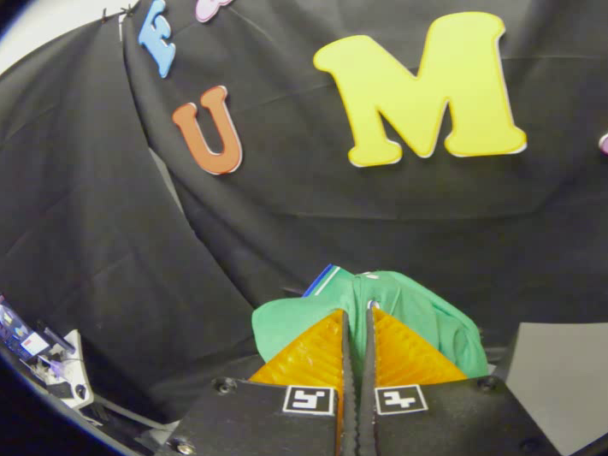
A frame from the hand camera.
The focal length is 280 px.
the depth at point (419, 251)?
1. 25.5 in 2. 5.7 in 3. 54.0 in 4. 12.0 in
1
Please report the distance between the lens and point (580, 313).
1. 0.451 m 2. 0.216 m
1
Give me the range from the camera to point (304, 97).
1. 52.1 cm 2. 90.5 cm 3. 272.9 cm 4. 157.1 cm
1
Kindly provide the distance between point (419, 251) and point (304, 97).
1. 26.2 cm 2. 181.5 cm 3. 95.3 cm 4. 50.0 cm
4
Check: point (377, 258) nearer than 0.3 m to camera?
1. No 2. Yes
1
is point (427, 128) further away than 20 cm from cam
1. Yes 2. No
1
